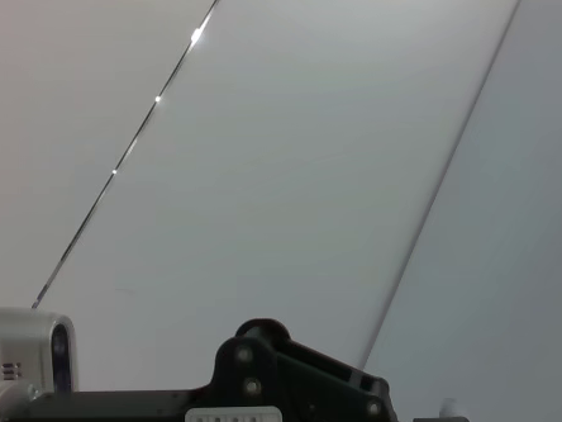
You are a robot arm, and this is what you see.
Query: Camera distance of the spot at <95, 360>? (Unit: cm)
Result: The range from the camera to the spot at <95, 360> is 76.6cm.
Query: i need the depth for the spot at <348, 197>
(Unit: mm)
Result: The distance from the camera to the spot at <348, 197> is 909mm.
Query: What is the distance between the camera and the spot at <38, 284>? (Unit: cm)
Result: The camera is separated from the spot at <38, 284> by 75.3cm.
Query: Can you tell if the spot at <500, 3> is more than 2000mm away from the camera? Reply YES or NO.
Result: NO.
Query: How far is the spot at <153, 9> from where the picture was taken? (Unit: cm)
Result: Looking through the camera, the spot at <153, 9> is about 82.7cm away.
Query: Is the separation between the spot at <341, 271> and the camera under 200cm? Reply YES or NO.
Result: YES.
